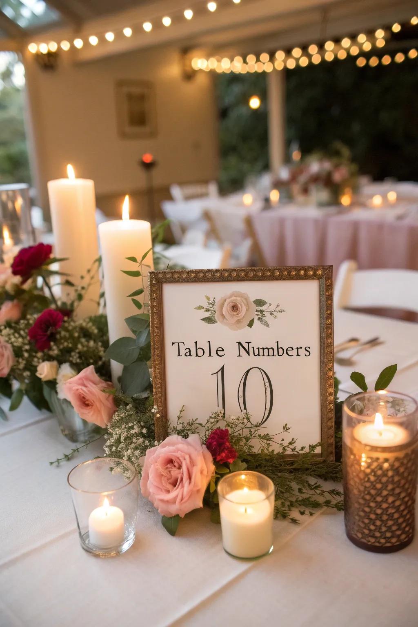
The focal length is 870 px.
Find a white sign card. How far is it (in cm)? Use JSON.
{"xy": [245, 347], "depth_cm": 97.5}
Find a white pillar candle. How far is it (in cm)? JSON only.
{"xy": [113, 276], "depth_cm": 107.3}
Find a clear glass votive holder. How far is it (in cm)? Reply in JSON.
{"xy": [105, 505], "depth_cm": 89.2}
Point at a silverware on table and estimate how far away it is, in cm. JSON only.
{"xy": [358, 350], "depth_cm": 137.7}
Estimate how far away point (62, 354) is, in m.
1.12
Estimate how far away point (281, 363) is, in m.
0.97
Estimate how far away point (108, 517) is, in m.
0.89
